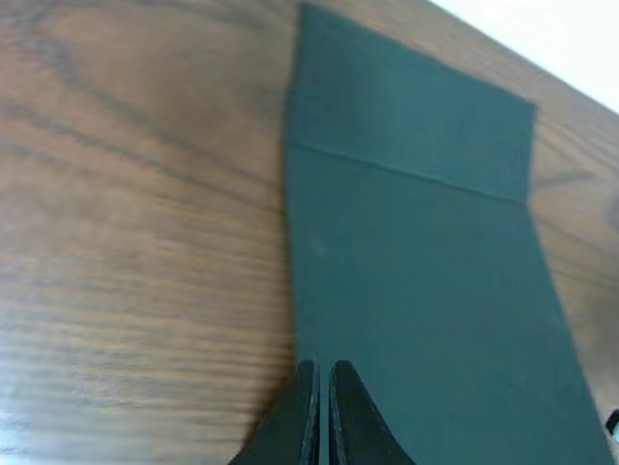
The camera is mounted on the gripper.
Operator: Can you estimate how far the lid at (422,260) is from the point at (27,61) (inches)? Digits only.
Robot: 8.3
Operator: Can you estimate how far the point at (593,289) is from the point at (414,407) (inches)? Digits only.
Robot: 10.2
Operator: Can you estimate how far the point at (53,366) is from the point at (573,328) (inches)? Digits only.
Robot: 14.6
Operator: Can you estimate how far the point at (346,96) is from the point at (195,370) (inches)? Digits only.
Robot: 6.6
